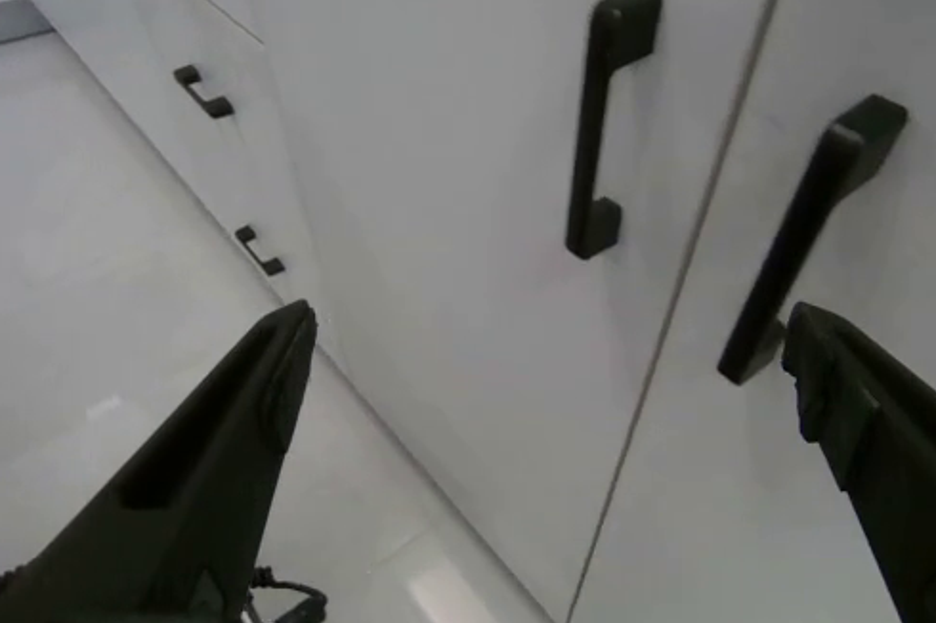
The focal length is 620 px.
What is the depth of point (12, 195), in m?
1.148
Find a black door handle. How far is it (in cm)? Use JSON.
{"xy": [860, 136], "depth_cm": 14.5}
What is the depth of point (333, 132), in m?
0.474
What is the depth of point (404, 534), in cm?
77.3
